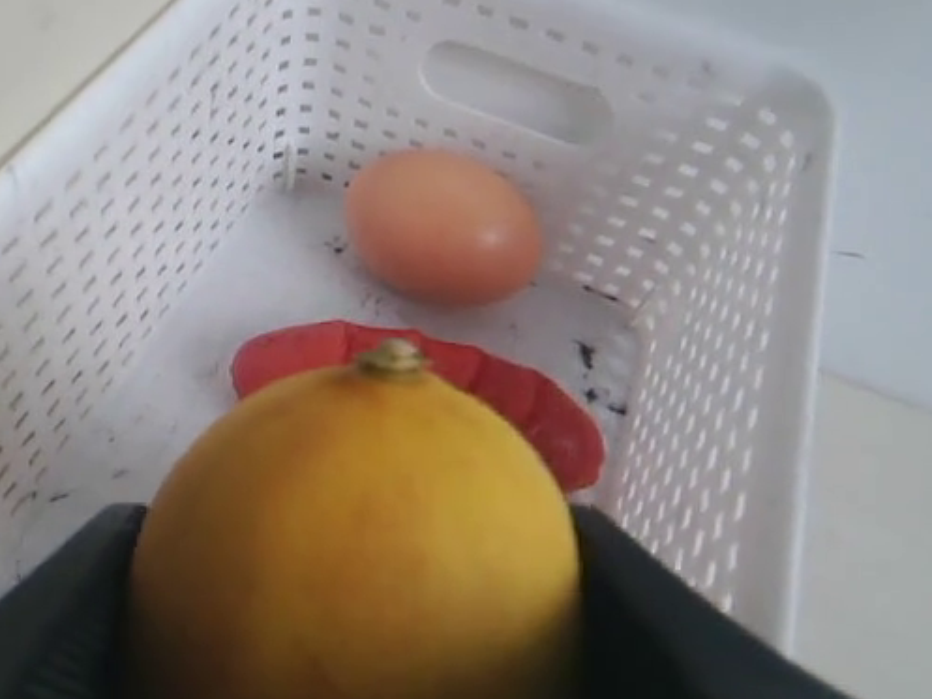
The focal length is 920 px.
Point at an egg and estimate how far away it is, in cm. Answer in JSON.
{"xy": [445, 231], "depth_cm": 25.0}
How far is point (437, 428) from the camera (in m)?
0.099
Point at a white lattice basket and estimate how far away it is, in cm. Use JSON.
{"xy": [19, 381], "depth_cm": 19.1}
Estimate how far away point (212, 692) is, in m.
0.089
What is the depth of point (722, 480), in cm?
17.3
